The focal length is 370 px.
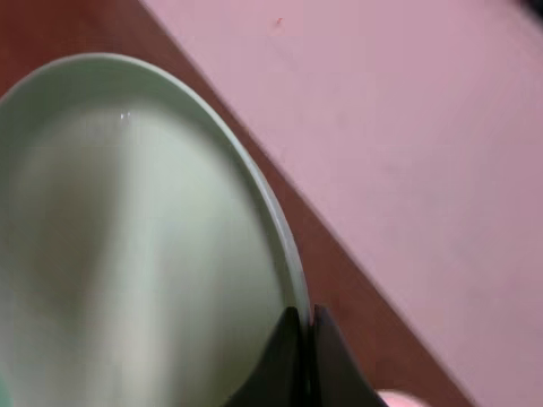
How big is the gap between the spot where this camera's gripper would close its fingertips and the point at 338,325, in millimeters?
403

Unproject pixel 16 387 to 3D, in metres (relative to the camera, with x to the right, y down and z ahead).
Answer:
(-0.106, 0.076, 0.160)

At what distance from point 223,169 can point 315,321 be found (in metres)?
0.060

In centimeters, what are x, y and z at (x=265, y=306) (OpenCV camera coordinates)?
(-0.2, 3.0, 10.7)

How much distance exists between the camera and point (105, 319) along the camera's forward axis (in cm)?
14.8

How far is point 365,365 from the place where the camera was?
45.2 cm

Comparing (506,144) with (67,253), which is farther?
(506,144)

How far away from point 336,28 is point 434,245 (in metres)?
0.322

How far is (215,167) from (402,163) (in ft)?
1.346

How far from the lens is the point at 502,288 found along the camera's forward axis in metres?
0.446

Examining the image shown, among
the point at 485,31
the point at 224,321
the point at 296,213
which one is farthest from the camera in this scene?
the point at 296,213

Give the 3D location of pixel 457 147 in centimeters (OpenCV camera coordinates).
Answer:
(23.0, -6.9, 43.4)

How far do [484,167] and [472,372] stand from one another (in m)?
0.297

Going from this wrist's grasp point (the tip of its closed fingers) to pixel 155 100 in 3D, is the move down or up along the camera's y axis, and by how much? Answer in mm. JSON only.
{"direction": "up", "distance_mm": 70}

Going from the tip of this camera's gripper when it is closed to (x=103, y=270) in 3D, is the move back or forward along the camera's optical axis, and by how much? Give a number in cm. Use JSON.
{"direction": "forward", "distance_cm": 5.5}

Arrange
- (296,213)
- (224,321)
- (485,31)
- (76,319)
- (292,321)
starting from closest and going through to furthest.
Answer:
(292,321)
(224,321)
(76,319)
(485,31)
(296,213)

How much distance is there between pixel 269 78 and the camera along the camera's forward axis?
1.864 ft

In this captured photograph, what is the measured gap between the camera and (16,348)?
0.537ft

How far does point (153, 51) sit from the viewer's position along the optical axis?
61.5 centimetres

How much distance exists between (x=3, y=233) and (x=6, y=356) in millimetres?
52

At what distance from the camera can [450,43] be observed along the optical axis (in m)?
0.410

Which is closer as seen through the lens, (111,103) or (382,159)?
(111,103)

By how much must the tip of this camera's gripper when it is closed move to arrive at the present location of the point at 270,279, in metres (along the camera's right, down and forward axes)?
(-0.007, -0.012, 0.012)

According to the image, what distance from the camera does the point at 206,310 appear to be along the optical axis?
12.0cm

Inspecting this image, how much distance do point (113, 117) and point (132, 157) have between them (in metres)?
0.017

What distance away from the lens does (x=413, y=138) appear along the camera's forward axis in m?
0.463

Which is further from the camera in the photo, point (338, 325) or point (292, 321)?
point (338, 325)
